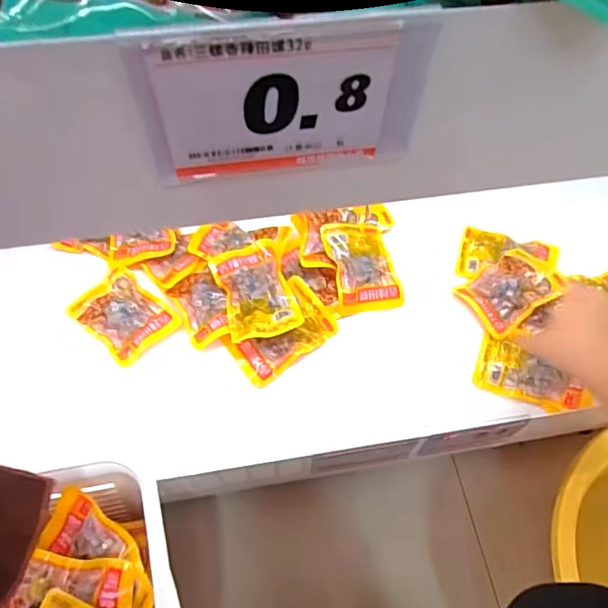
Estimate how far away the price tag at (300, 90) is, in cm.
18.2
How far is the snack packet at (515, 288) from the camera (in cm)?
59.8
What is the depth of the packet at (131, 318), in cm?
58.9
